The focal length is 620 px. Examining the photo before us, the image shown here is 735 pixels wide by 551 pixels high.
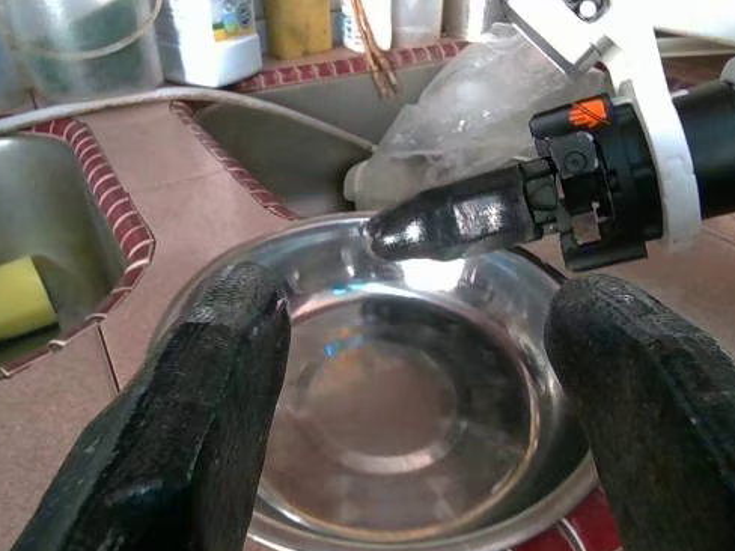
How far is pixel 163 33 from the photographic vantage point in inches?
20.12

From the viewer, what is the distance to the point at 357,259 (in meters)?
0.250

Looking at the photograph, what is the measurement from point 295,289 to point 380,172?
36.5cm

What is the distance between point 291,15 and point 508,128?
0.799 ft

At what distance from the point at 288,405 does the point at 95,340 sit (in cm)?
8.7

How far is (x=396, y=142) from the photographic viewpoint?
60.0cm

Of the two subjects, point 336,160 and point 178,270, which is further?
point 336,160

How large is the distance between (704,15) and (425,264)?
426 mm

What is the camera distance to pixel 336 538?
6.56 inches

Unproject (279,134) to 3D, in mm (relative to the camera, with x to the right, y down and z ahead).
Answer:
(-85, -135, 579)

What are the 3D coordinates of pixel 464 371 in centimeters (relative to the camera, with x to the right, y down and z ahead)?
(3.6, 3.5, 22.6)

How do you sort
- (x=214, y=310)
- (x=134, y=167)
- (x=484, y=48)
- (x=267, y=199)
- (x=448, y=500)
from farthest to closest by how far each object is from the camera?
(x=484, y=48) → (x=134, y=167) → (x=267, y=199) → (x=448, y=500) → (x=214, y=310)

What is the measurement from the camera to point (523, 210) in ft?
0.673

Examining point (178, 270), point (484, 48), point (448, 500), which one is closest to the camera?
point (448, 500)

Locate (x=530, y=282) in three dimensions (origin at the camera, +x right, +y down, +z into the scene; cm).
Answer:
(6.1, 0.2, 22.7)

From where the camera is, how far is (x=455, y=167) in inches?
21.77

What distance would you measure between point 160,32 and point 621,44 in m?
0.430

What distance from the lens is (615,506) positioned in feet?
0.273

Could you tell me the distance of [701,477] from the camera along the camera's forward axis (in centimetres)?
6.2

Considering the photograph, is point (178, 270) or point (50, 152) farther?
point (50, 152)

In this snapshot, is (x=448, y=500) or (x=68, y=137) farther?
(x=68, y=137)

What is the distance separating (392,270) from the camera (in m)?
0.249

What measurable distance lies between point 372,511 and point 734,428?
133 millimetres
